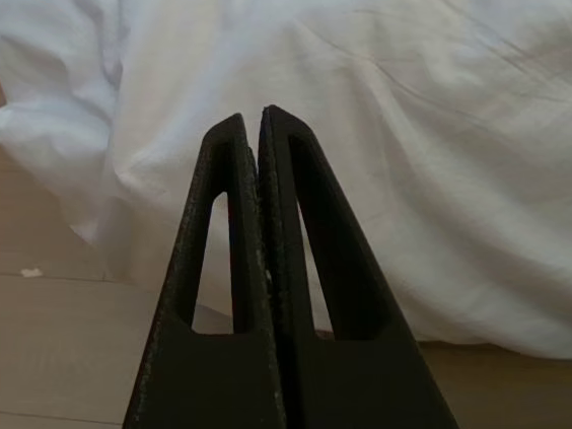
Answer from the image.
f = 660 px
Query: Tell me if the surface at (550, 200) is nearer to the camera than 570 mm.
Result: Yes.
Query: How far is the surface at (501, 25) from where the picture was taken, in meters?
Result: I'd say 0.349 m.
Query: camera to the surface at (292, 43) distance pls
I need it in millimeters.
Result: Close to 369 mm.
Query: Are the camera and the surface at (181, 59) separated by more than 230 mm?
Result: Yes.
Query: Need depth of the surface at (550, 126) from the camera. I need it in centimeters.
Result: The surface at (550, 126) sits about 37.9 cm away.
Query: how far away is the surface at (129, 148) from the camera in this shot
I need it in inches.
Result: Looks like 15.4 in.
